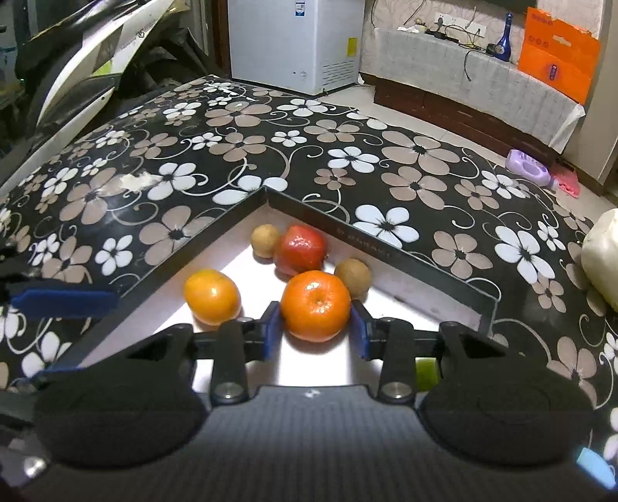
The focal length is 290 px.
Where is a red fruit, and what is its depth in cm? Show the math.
Position in the image: (301, 248)
Opposite edges: (276, 245), (324, 257)
Apparent span = √((324 − 276)² + (257 − 245)²) = 49 px
True span ≈ 3.1 cm
Depth = focal length × true span / apparent span = 290 × 3.1 / 49 = 18.3 cm
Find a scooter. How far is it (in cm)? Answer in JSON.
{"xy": [101, 61], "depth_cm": 61.3}
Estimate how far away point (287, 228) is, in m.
0.199
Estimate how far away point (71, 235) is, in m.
0.216
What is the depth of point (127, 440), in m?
0.034
